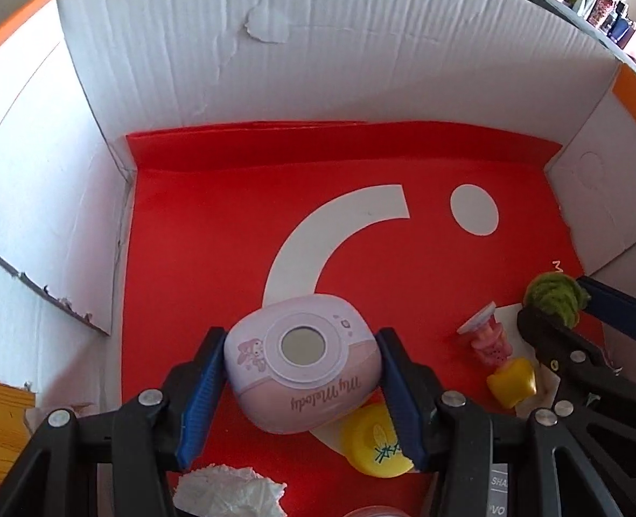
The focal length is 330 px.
### Estimate depth: the surface at (159, 402).
roughly 0.071 m

### From where this photo was taken, how far away is the surface at (412, 284)?
roughly 0.156 m

### Say which is more distant from the camera: the surface at (379, 246) or the surface at (405, 511).
the surface at (379, 246)

### What distance separates the surface at (412, 284) from the surface at (405, 511)?
roughly 0.106 m

### How far does the surface at (490, 285) lie from the point of view of this shot?
roughly 0.163 m

### quick q: the surface at (280, 454) under 0.2 m from the cam? Answer yes or no.
yes

### Compute the depth of the surface at (548, 334) in camera coordinates.
roughly 0.138 m

### I'd like to know the distance between the surface at (379, 246) and the surface at (280, 454).
roughly 0.104 m

